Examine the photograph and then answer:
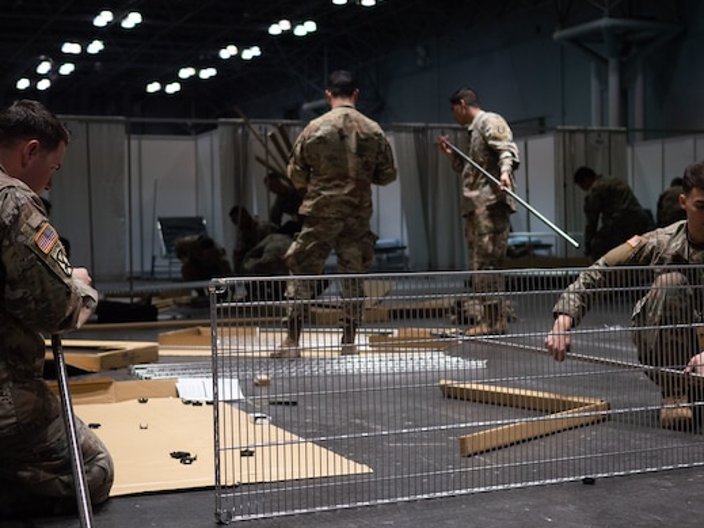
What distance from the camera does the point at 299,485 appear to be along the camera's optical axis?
3.25m

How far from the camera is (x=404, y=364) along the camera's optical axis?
3.32 metres

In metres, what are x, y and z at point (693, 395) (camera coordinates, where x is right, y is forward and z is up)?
(1.25, 3.80, -0.48)

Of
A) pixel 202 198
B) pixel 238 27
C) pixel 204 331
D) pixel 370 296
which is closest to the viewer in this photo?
pixel 370 296

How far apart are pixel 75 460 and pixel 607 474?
1.75 metres

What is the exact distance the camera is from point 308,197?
6973 mm

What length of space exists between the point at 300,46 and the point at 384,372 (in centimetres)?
2489

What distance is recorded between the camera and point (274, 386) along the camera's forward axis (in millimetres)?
3259

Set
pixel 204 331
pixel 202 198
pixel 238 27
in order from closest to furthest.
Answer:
pixel 204 331
pixel 202 198
pixel 238 27

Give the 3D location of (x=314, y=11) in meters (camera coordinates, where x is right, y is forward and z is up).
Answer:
(-0.85, 23.55, 5.68)

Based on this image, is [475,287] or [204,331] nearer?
[475,287]

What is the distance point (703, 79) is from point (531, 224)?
389cm

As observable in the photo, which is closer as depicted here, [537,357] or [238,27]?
[537,357]

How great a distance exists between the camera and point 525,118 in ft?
72.6

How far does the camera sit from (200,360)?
263 inches

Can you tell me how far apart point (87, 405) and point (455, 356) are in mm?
2201

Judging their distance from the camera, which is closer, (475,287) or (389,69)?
(475,287)

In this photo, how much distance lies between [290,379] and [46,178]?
0.98m

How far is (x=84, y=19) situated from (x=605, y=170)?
12849 millimetres

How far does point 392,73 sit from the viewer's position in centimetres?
2702

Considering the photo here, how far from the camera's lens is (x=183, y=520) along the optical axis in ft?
9.87

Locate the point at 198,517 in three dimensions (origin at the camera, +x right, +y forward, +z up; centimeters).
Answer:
(-45, 303, -74)

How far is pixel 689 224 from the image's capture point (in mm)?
4178
